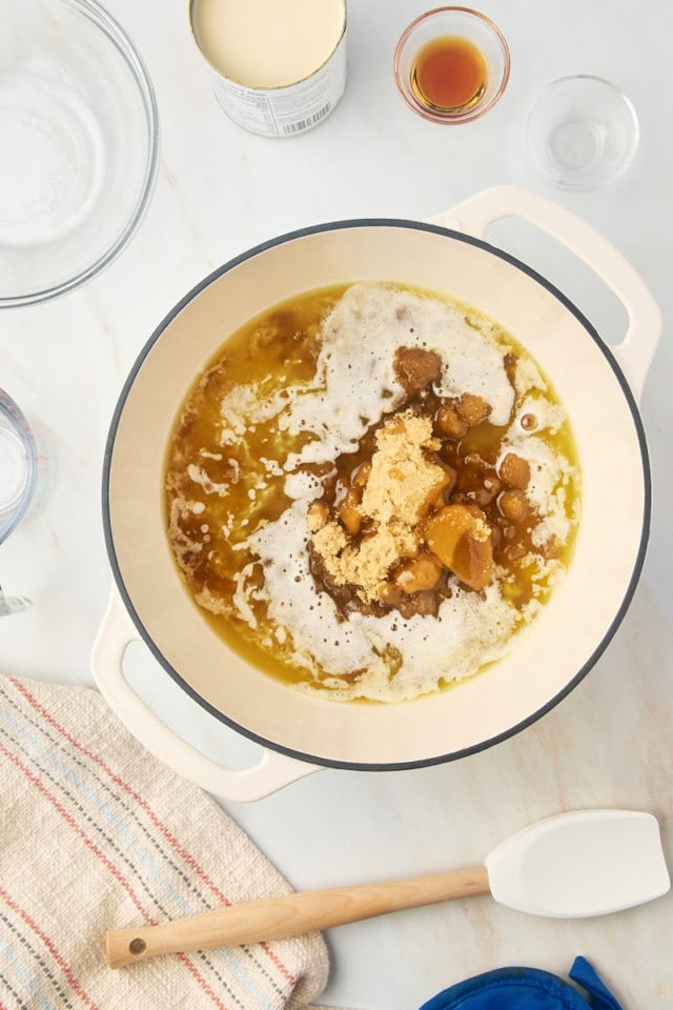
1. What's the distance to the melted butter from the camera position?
~28.1 in
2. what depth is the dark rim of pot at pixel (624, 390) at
~25.3 in
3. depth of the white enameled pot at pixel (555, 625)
~27.8 in
